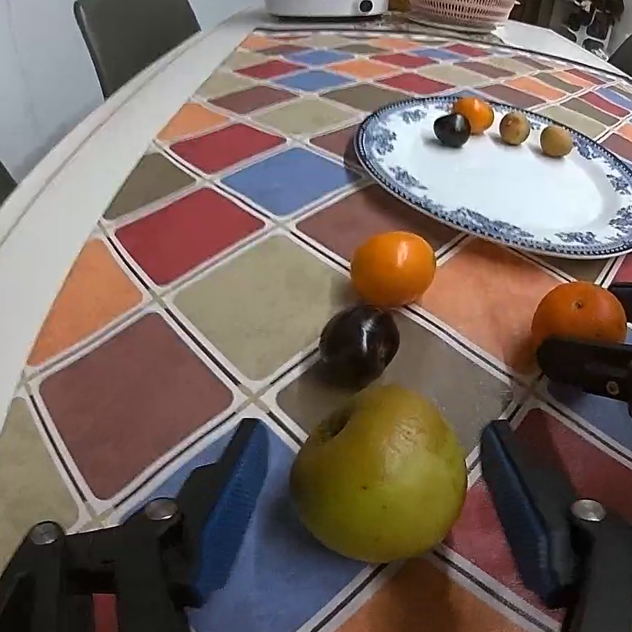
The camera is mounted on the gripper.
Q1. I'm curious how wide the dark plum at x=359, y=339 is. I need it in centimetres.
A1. approximately 2.8cm

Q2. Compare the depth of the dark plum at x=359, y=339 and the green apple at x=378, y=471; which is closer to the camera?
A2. the green apple

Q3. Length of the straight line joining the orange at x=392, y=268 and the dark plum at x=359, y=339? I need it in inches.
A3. approximately 1.5in

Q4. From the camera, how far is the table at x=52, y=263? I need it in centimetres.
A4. approximately 19.3cm

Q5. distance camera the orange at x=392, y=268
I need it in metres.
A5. approximately 0.171m

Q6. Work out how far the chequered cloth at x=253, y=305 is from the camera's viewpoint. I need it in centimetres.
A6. approximately 18.4cm

